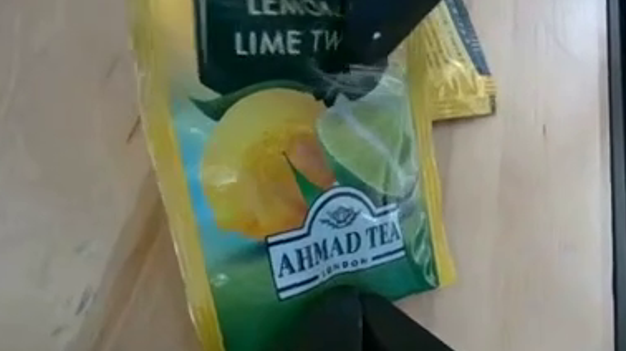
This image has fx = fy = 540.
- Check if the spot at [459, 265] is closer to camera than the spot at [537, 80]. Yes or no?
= Yes.
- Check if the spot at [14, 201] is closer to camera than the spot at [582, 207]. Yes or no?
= Yes.
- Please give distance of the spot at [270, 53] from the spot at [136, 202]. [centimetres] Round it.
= 3
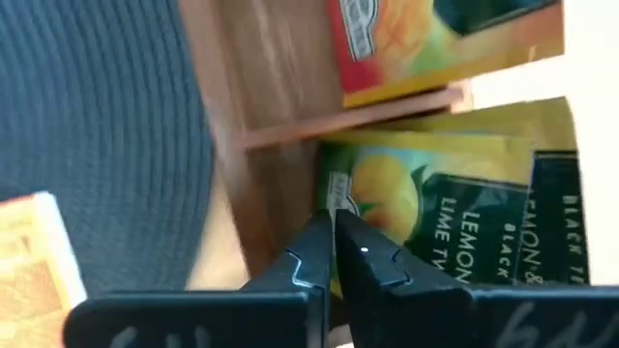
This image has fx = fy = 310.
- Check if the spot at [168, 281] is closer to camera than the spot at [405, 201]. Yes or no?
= No.
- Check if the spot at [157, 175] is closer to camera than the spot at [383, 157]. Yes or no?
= No.
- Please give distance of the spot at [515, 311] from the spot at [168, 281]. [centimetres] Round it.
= 14
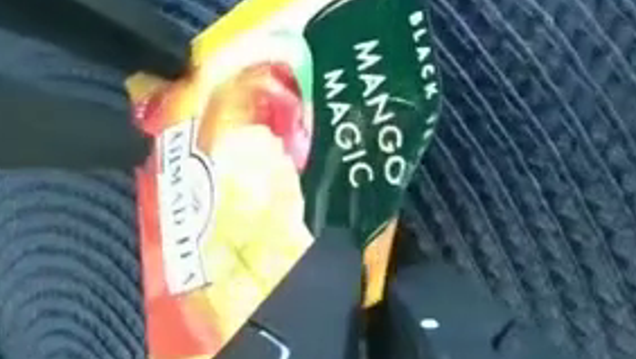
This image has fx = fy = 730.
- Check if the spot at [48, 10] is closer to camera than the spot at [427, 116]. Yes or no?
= No.
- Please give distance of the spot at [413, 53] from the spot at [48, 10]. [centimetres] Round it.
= 7
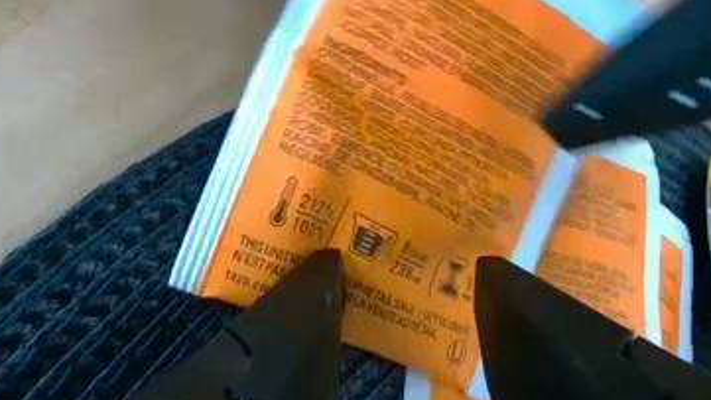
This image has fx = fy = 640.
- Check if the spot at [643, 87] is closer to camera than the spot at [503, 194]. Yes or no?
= Yes.
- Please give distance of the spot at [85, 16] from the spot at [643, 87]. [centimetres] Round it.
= 8
